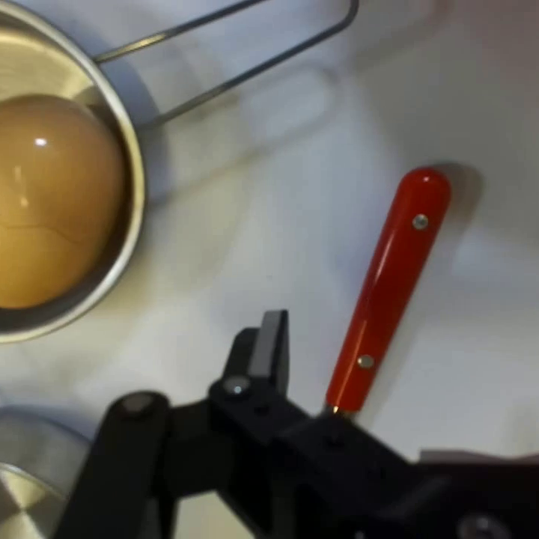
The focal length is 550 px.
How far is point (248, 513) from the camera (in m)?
0.111
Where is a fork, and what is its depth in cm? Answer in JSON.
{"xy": [384, 293], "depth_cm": 18.6}
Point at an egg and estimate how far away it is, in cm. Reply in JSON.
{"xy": [34, 202], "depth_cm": 14.7}
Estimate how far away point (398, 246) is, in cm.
18.2
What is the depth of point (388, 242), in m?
0.182
